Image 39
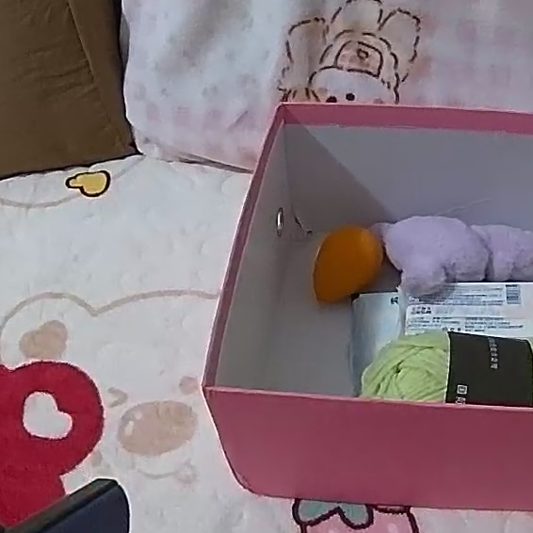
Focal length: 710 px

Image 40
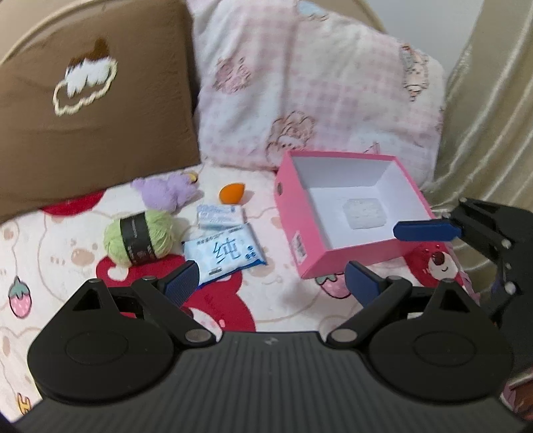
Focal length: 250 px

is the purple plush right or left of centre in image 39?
right

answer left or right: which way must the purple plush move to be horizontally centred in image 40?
right

